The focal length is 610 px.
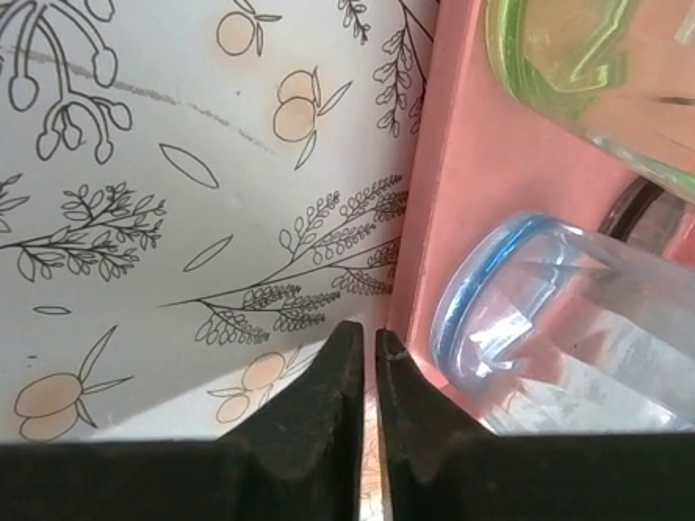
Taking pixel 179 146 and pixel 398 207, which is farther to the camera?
pixel 398 207

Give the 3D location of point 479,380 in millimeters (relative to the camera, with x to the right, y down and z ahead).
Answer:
(38, 34, 172)

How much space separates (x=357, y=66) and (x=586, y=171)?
10.2 centimetres

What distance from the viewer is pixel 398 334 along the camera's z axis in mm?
161

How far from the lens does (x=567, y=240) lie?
0.17 metres

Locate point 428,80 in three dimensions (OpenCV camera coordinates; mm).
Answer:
(17, -38, 130)

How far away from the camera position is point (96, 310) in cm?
10.6

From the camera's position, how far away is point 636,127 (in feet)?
0.45

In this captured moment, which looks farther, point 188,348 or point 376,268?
point 376,268

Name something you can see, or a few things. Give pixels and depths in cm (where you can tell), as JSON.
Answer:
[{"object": "blue glass", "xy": [542, 324]}, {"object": "tray", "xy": [456, 150], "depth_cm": 14.6}]

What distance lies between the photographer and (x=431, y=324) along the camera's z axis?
174 mm

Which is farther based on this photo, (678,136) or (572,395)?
(572,395)

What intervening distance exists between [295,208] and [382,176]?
0.078 ft

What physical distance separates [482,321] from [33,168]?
123mm

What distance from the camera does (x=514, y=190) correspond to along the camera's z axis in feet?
0.56

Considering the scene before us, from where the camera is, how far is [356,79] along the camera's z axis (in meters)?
0.12

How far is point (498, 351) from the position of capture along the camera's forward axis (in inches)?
6.73
